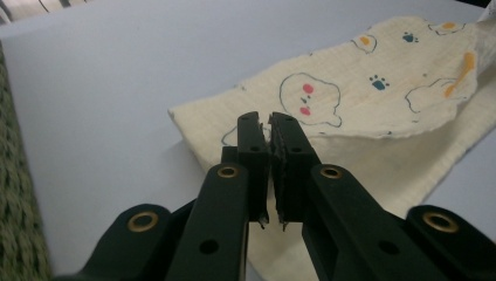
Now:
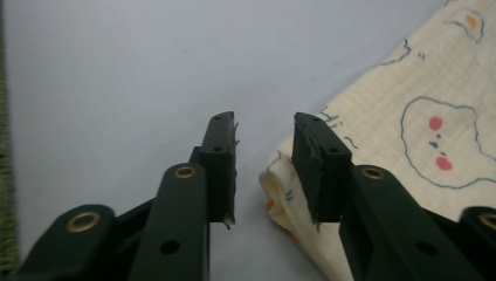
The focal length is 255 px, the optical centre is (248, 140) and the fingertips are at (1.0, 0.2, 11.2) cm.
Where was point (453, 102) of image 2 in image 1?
[325, 80]
